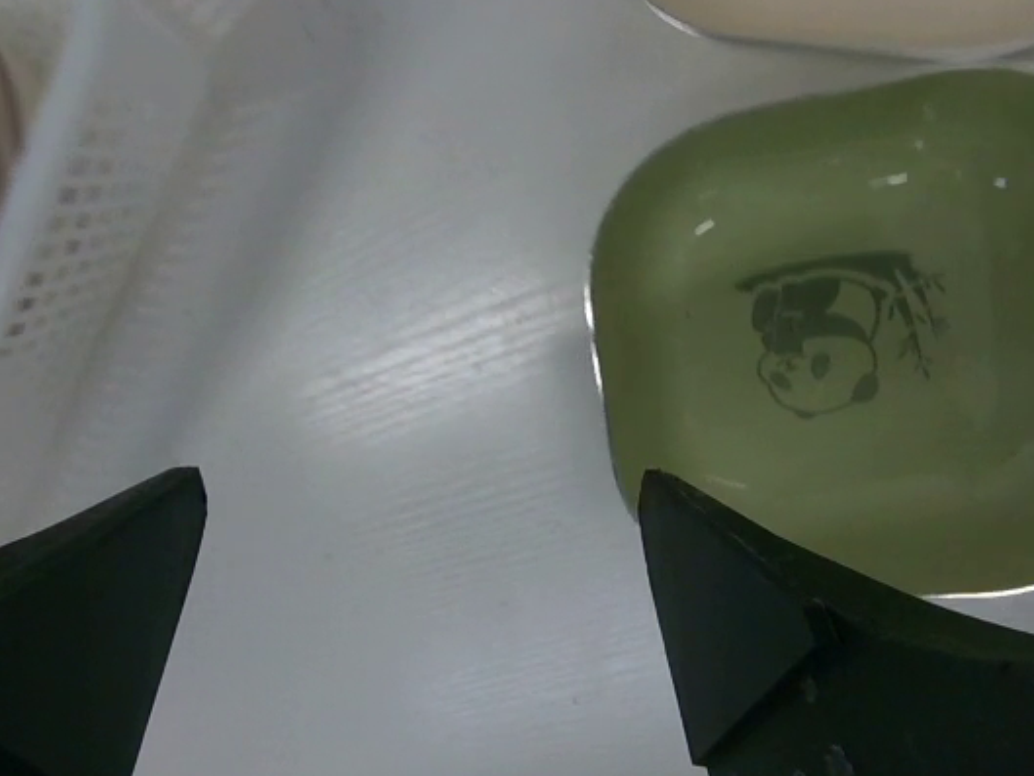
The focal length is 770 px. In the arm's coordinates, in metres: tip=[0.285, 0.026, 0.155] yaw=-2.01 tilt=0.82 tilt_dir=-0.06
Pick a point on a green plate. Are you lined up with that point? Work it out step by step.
Green plate: at (823, 270)
Where the gripper would land if lowered straight down: (575, 400)
Error right in the image ≈ 0.079 m
Error up in the image ≈ 0.046 m
Image right, in the arm's axes = (cos(yaw), sin(yaw)) = (cos(-2.01), sin(-2.01)) = (-0.425, -0.905)
Image up, in the arm's axes = (-sin(yaw), cos(yaw)) = (0.905, -0.425)
Move = error right × image right + error up × image up = 0.079 × (-0.425, -0.905) + 0.046 × (0.905, -0.425) = (0.008, -0.091) m
Target = tip + move = (0.285, 0.026) + (0.008, -0.091) = (0.293, -0.065) m
Length of the move = √(0.008² + (-0.091)²) = 0.091 m
Lined up (within 0.02 m)? 0.091 ≥ 0.02, so no
